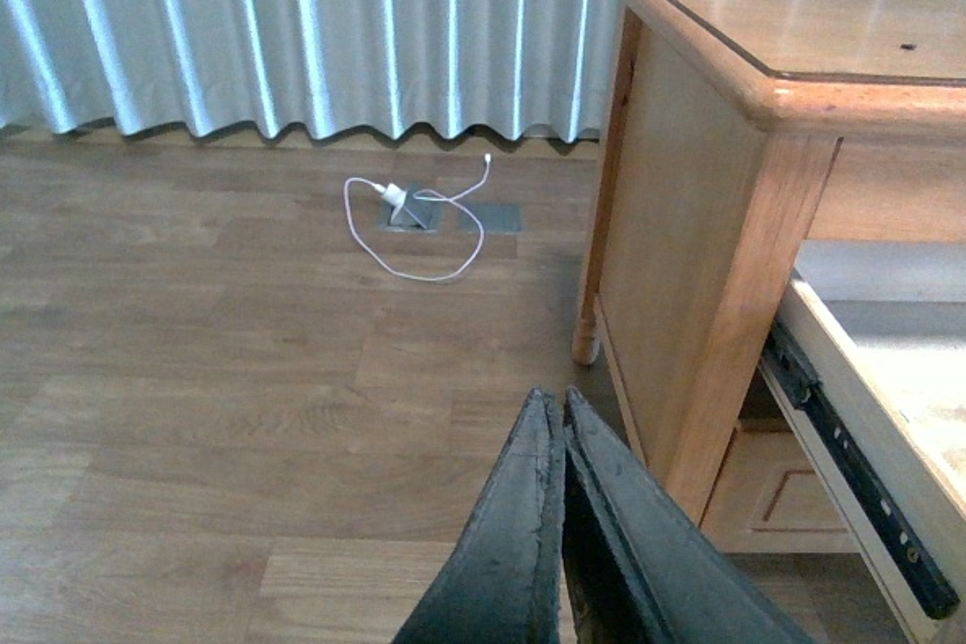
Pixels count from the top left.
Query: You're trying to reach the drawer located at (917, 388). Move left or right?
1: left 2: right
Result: 2
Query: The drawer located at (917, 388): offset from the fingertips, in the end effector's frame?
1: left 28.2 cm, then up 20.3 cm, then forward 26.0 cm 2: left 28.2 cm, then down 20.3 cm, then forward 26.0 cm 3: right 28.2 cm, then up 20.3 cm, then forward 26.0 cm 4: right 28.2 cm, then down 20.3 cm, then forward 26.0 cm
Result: 4
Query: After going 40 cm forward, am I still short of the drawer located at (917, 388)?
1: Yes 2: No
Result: 2
